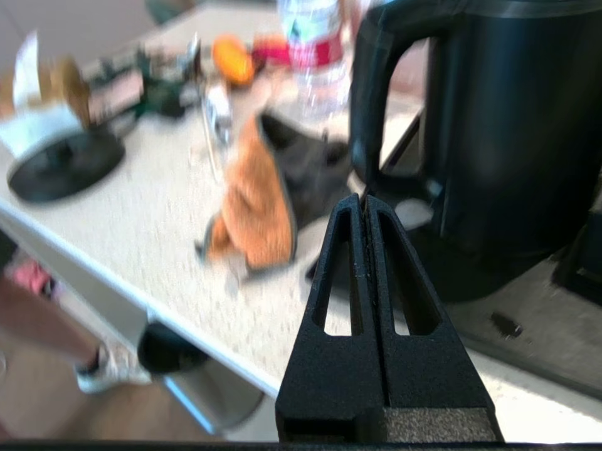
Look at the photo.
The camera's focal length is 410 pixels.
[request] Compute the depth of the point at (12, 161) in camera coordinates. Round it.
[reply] 58 centimetres
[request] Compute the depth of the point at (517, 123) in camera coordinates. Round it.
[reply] 23 centimetres
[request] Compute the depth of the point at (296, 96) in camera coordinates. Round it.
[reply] 56 centimetres
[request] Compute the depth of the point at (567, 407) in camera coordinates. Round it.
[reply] 23 centimetres
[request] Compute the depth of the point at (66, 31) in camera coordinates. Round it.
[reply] 174 centimetres
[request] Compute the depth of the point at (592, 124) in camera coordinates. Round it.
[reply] 23 centimetres
